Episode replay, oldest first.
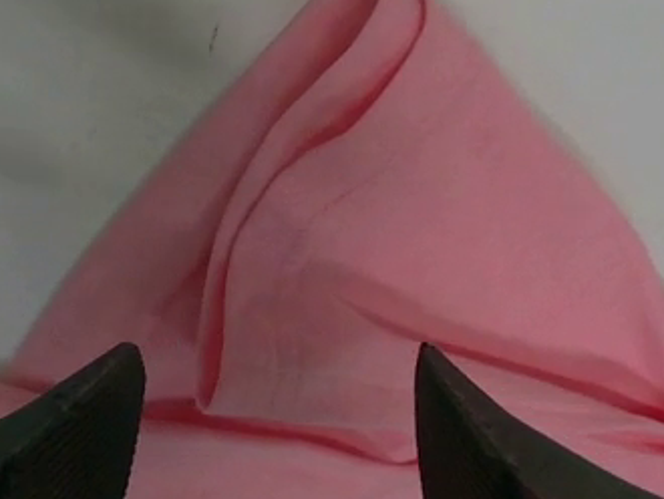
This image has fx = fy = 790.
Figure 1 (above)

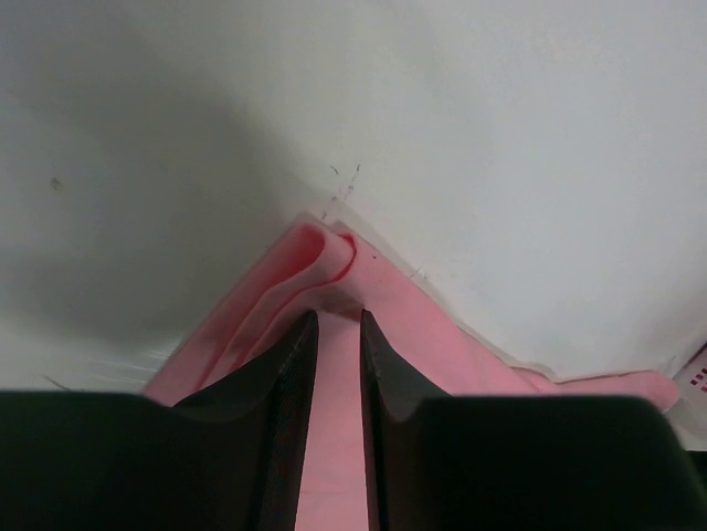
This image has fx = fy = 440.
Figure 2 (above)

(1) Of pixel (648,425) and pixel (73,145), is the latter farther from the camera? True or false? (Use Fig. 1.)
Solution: false
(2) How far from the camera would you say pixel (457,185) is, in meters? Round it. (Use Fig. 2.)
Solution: 0.16
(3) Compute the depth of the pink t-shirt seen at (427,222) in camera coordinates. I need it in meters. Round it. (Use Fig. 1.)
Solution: 0.21
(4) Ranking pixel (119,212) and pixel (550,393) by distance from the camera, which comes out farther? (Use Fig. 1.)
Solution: pixel (550,393)
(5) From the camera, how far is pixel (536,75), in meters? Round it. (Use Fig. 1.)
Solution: 0.21
